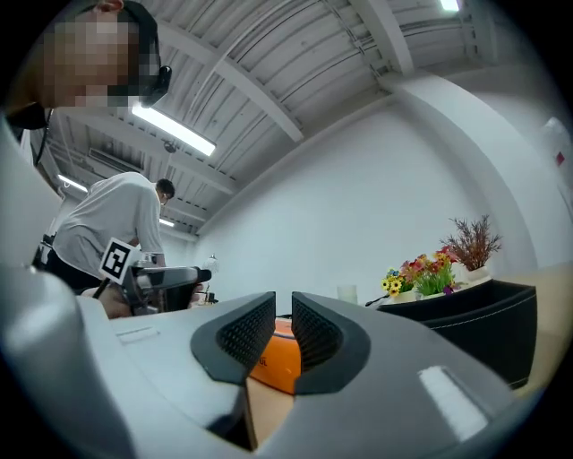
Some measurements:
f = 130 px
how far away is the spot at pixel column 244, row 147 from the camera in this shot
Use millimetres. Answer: 2017 millimetres
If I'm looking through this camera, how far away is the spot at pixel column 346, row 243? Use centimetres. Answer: 109.6 centimetres
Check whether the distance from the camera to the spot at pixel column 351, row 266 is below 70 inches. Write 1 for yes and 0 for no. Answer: 1
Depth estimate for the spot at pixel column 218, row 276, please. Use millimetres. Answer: 2496 millimetres
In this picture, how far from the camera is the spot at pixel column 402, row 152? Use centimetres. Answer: 88.1 centimetres
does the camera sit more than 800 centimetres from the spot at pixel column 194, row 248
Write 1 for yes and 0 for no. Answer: 0
